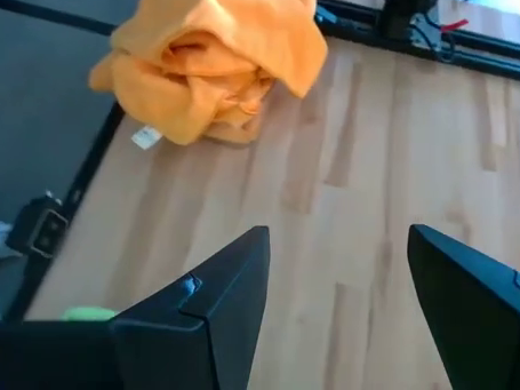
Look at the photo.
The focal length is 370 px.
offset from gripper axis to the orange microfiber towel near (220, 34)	left: 11.0 centimeters and up: 6.3 centimeters
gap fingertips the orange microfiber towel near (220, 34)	35.3 centimeters
